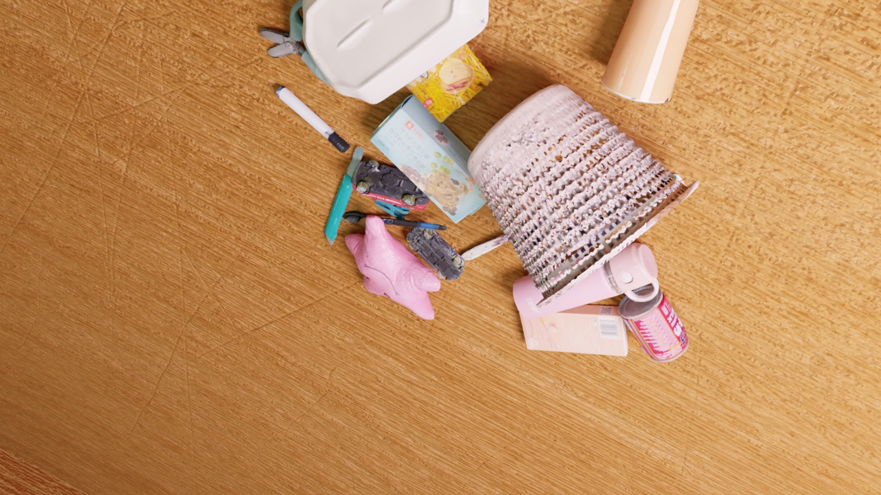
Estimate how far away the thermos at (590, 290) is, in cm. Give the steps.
Opposite edges: (514, 302), (654, 259)
Physical span across the view ~ 20.8 cm
Span in pixels = sqrt((654 - 514)**2 + (302 - 259)**2) = 146 px
Focal length ~ 630 px
Depth = focal length * physical span / span in pixels = 630 * 20.8 / 146 = 89.8 cm
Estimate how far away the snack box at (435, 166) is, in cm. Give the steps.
Opposite edges: (388, 115), (483, 206)
Physical span across the view ~ 17.9 cm
Span in pixels = sqrt((483 - 388)**2 + (206 - 115)**2) = 132 px
Depth = focal length * physical span / span in pixels = 630 * 17.9 / 132 = 85.4 cm
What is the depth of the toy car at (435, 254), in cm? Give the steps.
Opposite edges: (411, 229), (460, 276)
Physical span across the view ~ 10.5 cm
Span in pixels = sqrt((460 - 411)**2 + (276 - 229)**2) = 68 px
Depth = focal length * physical span / span in pixels = 630 * 10.5 / 68 = 97.3 cm
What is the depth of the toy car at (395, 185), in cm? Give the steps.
Opposite edges: (354, 174), (429, 199)
Physical span across the view ~ 11.6 cm
Span in pixels = sqrt((429 - 354)**2 + (199 - 174)**2) = 79 px
Depth = focal length * physical span / span in pixels = 630 * 11.6 / 79 = 92.5 cm
